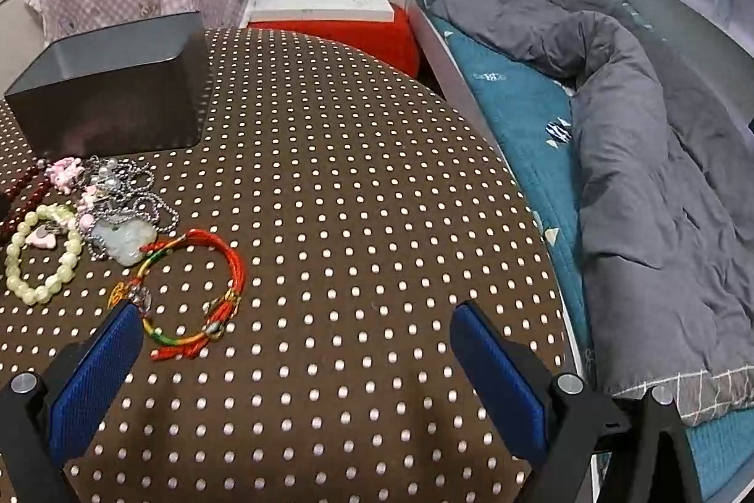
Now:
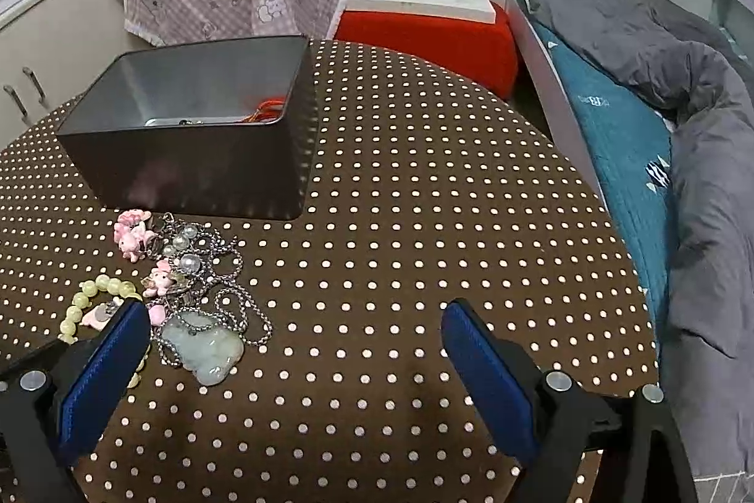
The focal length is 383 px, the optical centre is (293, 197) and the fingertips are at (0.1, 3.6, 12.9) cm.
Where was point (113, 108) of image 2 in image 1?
[43, 75]
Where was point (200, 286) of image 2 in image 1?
[121, 198]
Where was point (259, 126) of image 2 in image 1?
[157, 65]
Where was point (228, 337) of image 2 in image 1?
[144, 226]
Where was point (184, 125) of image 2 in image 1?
[99, 73]
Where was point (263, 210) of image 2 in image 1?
[169, 142]
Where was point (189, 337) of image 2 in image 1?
[113, 231]
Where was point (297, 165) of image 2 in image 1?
[193, 101]
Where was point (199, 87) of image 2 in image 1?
[111, 55]
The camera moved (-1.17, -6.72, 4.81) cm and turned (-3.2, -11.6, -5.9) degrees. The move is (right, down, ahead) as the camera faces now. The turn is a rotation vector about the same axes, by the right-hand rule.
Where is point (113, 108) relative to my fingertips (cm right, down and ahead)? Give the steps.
Same point in image 1: (43, 75)
Lens distortion: too large to triangulate
Estimated depth ~ 24.7 cm
Right of the camera ~ -12.9 cm
Down from the camera ~ -6.4 cm
Offset = (right, down, depth) - fingertips = (-12.9, -6.4, 24.7) - (0.1, 3.6, 12.9) = (-13.0, -10.0, 11.8) cm
Between the fingers? no
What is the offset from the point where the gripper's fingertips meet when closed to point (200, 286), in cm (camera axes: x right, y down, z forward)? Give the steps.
Same point in image 1: (121, 198)
Lens distortion: small
With the camera's turn undone = (121, 198) rotated by (3.2, 11.6, 5.9) degrees = (209, 164)
Disparity in y = 164 - 286 = -122 px
Pixels from centre = 164 - 197 = -33 px
Depth = (focal length * move down - pixels from centre * move ahead) / disparity = (383 * (-6.72) - (-33) * 4.81) / (-122) = (-2573.76 - (-158.73)) / (-122) = -2415.03 / (-122) = 19.8 cm
Right of the camera ~ -5.0 cm
Down from the camera ~ 4.8 cm
Offset = (right, down, depth) - fingertips = (-5.0, 4.8, 19.8) - (0.1, 3.6, 12.9) = (-5.1, 1.2, 6.9) cm
Between the fingers? no
